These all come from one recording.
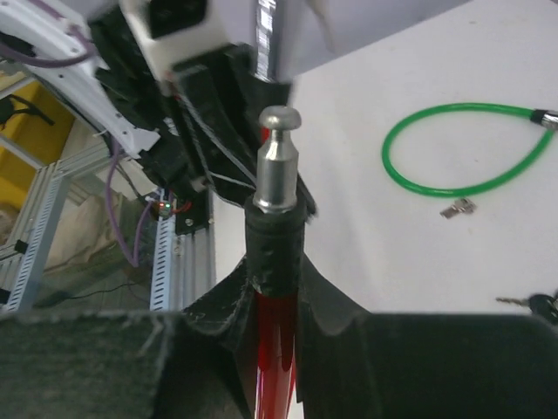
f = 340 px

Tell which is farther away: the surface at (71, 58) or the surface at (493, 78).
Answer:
The surface at (493, 78).
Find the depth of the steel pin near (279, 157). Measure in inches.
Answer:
3.2 inches.
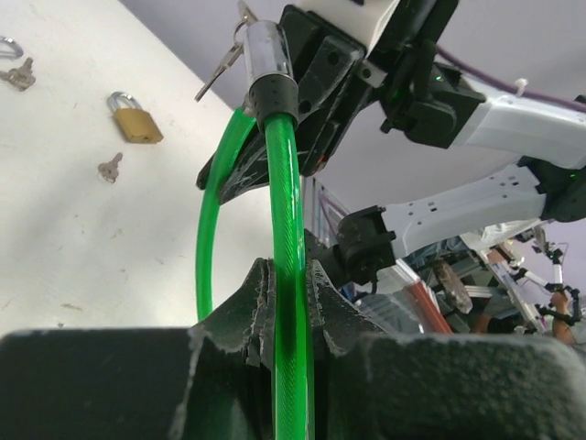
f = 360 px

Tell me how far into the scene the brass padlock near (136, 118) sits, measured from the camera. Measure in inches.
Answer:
16.9 inches.
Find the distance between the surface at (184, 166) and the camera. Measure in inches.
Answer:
18.6 inches.
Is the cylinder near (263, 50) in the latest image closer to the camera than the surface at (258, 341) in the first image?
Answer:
No.
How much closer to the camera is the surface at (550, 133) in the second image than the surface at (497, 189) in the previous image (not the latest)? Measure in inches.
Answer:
3.5 inches.
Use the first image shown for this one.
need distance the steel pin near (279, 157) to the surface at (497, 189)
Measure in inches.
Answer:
18.8 inches.
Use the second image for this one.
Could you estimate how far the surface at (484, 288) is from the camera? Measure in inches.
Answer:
112.9 inches.
